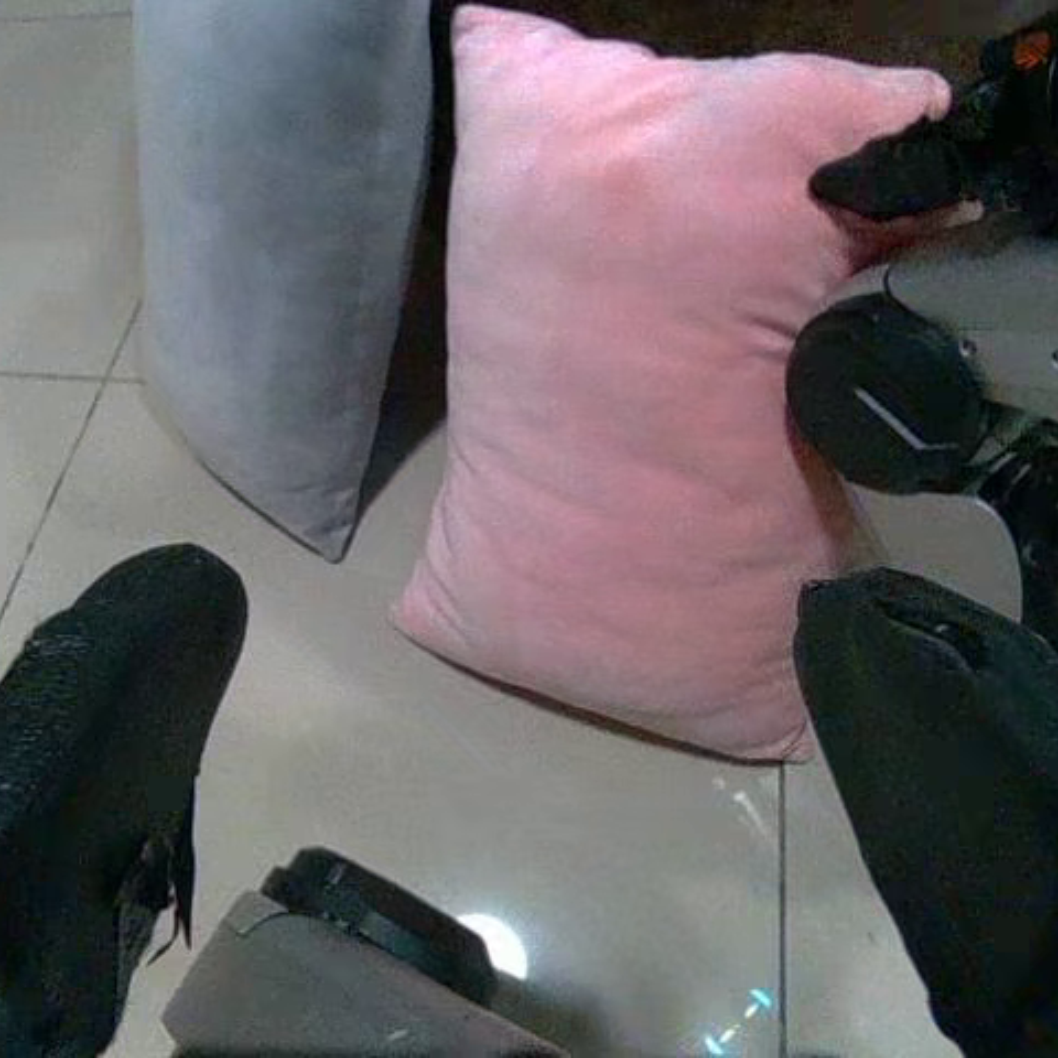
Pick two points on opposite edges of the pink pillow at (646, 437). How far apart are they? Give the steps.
Physical span ≈ 37.1 cm
Edges: (607, 715), (701, 63)
Span in the image = √((701 - 607)² + (715 - 63)²) = 659 px
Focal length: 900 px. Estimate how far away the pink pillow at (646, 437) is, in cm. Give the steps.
Distance = focal length · physical span / span in the image = 900 · 37.1 / 659 = 50.7 cm
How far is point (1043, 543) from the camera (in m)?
0.377
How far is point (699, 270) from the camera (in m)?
0.408
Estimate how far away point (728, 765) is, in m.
0.597
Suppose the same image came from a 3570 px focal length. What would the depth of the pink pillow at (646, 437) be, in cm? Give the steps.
Distance = focal length · physical span / span in the image = 3570 · 37.1 / 659 = 201.0 cm
